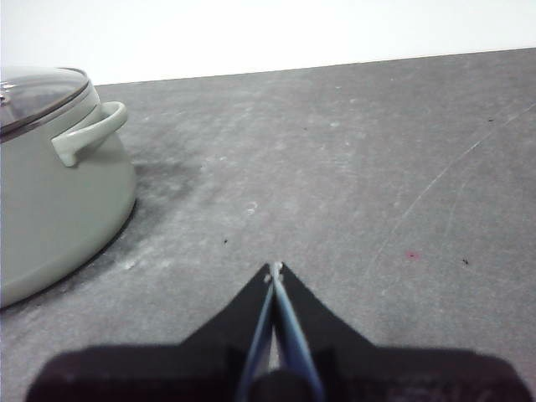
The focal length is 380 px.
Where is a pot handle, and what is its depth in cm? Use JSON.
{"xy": [69, 141], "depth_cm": 28.2}
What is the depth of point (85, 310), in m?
0.30
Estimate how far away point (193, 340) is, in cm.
8.2
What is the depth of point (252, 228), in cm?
35.3
